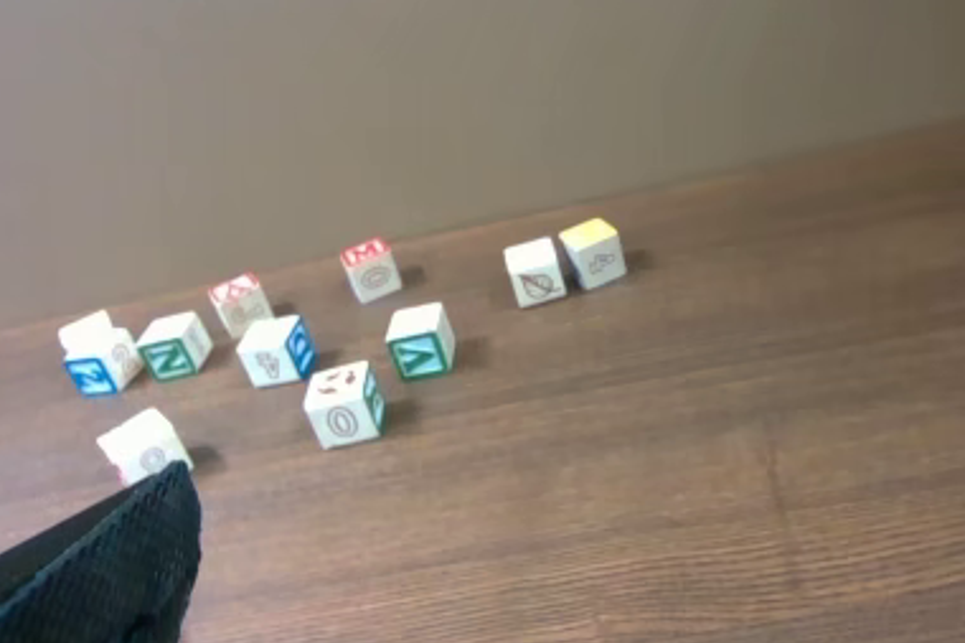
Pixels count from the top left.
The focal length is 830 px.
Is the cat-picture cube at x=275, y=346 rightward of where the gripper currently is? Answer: No
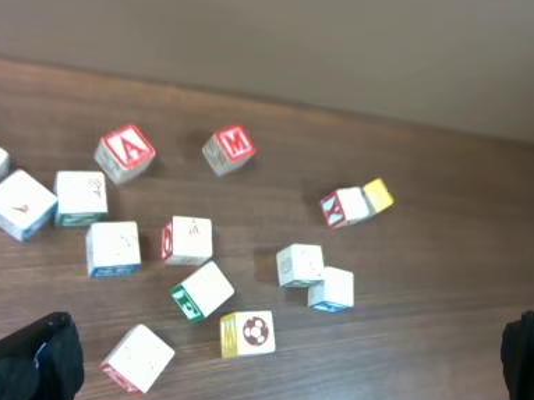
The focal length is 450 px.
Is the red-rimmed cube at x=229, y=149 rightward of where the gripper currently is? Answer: No
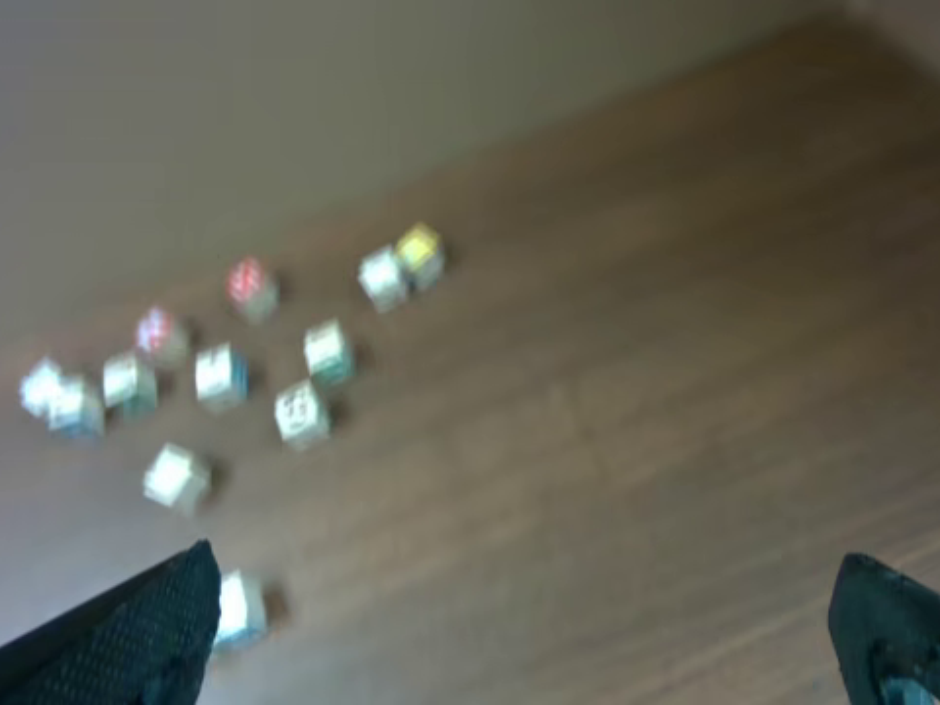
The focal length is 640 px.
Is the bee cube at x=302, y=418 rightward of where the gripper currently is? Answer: No
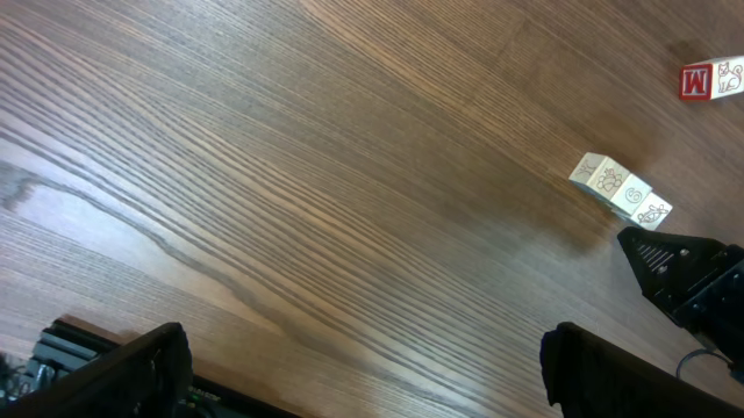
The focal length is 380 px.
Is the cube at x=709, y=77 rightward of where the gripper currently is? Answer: Yes
